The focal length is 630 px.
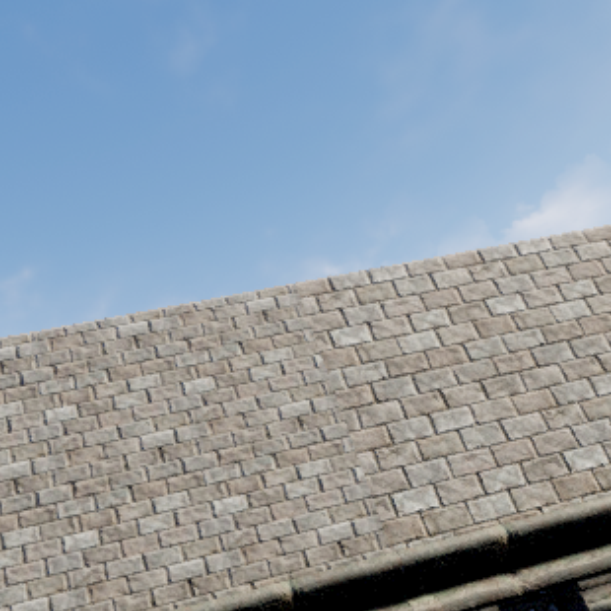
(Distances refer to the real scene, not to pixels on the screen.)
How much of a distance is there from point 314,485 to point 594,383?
2.70m

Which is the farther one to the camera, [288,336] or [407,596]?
[288,336]

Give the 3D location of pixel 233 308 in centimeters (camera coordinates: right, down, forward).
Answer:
(-67, 5, 560)

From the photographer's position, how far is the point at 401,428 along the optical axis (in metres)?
5.32

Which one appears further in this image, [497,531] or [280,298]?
[280,298]

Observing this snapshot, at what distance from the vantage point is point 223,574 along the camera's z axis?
4428 mm

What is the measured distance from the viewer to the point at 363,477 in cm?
503

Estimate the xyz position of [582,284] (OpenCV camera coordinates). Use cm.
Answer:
(254, -14, 647)

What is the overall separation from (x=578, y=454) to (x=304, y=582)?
2563 mm

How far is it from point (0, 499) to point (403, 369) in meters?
3.46

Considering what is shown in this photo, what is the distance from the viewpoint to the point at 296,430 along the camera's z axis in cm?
512

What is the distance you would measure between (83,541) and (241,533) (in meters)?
1.18

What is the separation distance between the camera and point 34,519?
4.33 m

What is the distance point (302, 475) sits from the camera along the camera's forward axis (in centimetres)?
494

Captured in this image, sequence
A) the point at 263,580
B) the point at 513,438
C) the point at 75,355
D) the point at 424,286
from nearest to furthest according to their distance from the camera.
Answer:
1. the point at 263,580
2. the point at 75,355
3. the point at 513,438
4. the point at 424,286

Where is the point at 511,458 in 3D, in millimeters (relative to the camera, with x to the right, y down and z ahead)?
(1634, 1281, 5381)

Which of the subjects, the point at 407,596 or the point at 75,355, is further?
the point at 75,355

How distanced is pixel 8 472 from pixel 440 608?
3.40 m

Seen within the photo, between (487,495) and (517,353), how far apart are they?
1.37 m

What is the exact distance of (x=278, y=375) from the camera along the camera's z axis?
535 centimetres

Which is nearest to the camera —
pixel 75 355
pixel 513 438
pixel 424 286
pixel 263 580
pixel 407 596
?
pixel 263 580

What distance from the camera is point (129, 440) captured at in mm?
4791

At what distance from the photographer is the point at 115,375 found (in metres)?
5.05
